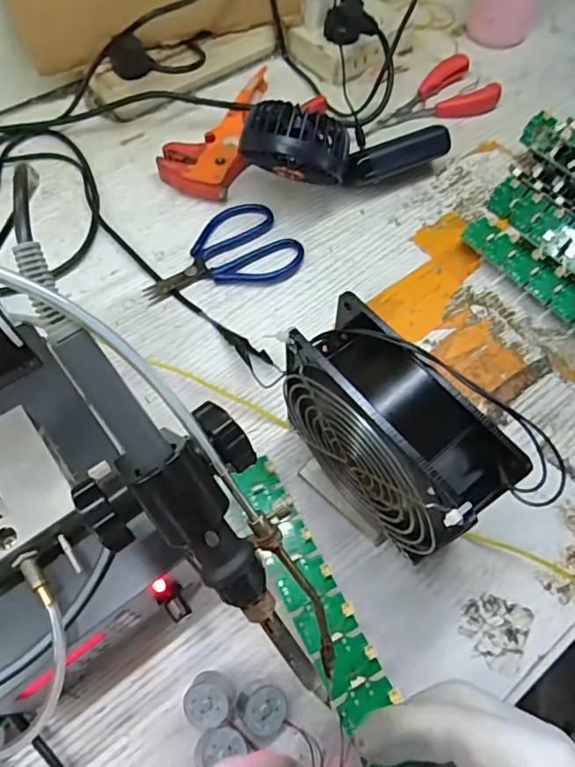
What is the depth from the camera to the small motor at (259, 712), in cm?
27.9
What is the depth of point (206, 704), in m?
0.274
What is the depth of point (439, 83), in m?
0.519
